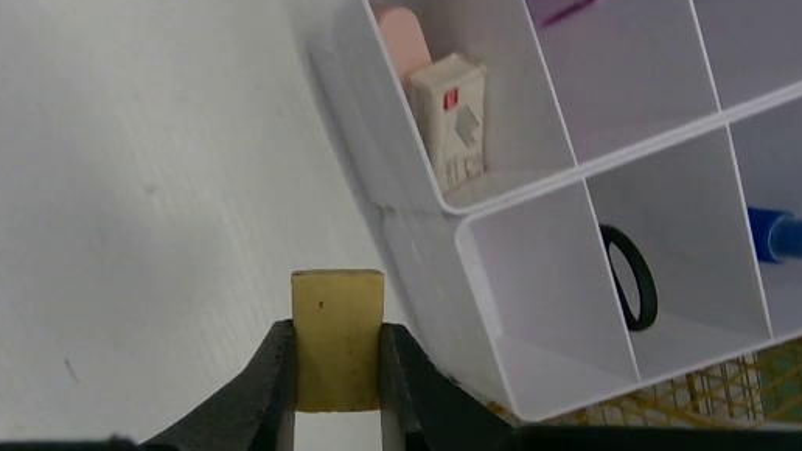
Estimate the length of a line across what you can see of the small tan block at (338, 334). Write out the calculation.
True span ≈ 3.2 cm
Opposite edges: (338, 271), (338, 411)
Apparent span = 411 − 271 = 140 px
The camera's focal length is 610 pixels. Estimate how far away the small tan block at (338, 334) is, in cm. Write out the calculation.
Depth = focal length × true span ÷ apparent span = 610 × 3.2 ÷ 140 = 13.9 cm
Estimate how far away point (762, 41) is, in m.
0.239
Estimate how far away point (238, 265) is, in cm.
27.6
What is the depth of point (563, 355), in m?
0.286
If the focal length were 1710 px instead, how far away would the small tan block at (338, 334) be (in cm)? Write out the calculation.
Depth = focal length × true span ÷ apparent span = 1710 × 3.2 ÷ 140 = 39.1 cm
